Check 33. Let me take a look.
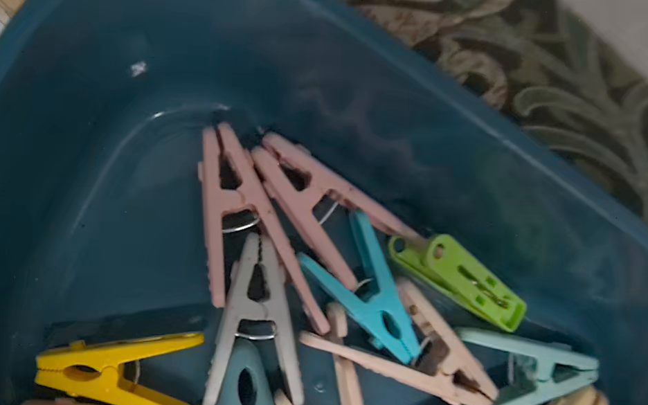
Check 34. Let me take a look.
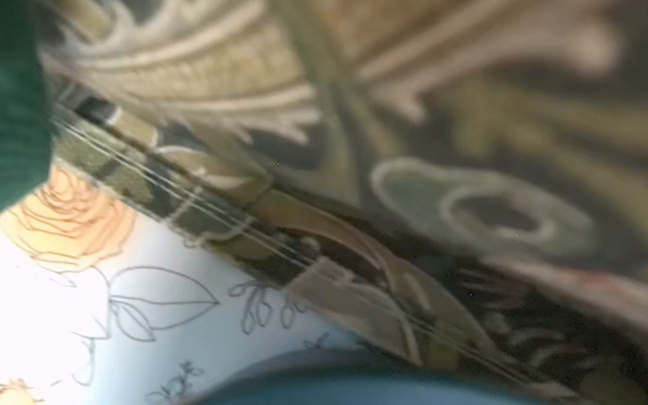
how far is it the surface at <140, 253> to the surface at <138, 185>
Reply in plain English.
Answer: About 1.5cm.
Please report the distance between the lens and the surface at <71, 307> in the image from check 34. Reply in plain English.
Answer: It's roughly 10.2cm from the lens.
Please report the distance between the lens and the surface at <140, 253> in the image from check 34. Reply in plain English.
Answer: Close to 10.4cm.
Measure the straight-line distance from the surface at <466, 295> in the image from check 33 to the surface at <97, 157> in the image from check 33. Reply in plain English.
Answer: My estimate is 13.5cm.
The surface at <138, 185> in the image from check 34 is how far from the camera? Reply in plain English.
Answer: Close to 10.1cm.
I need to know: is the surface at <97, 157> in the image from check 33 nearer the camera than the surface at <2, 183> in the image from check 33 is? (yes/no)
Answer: no
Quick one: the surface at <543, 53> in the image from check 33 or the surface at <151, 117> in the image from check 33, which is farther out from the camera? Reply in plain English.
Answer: My answer is the surface at <151, 117> in the image from check 33.
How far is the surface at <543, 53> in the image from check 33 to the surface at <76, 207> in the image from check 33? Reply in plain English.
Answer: ~14.0cm
